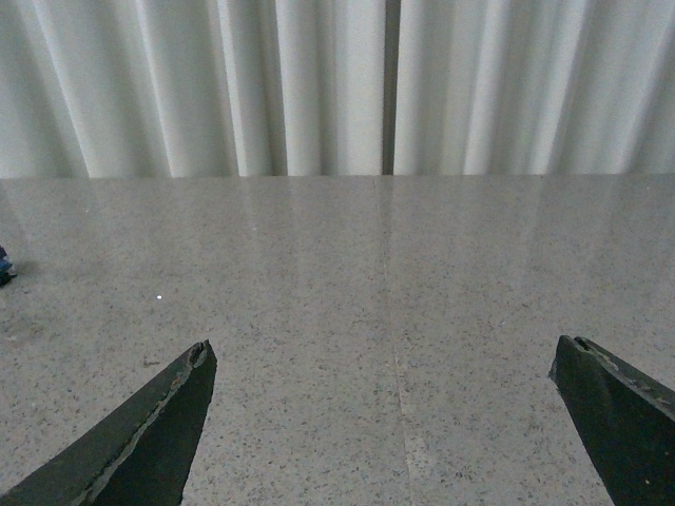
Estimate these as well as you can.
- the spot at pixel (191, 178) depth value (mm): 694
- distance from camera to the spot at pixel (220, 120) (mm): 706
- the spot at pixel (401, 166) camera depth (mm): 699
- larger camera distance the spot at pixel (463, 352) or the spot at pixel (189, 388): spot at pixel (463, 352)
- the spot at pixel (191, 178) / the spot at pixel (401, 166) distance (mm): 349
